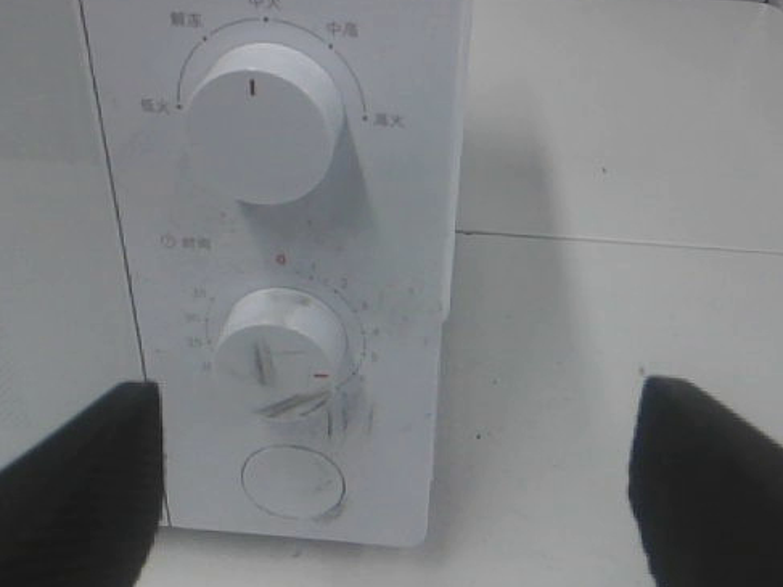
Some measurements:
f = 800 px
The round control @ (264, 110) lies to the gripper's left.
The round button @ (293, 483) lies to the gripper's left.
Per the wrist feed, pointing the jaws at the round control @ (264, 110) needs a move up.
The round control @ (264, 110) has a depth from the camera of 7.4 in.
